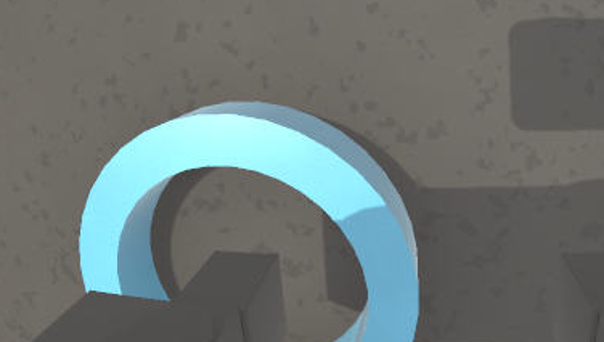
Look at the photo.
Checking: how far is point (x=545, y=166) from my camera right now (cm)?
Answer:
about 15.1cm
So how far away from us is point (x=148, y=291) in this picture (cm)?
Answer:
about 17.8cm
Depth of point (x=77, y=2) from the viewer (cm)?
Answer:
about 16.7cm
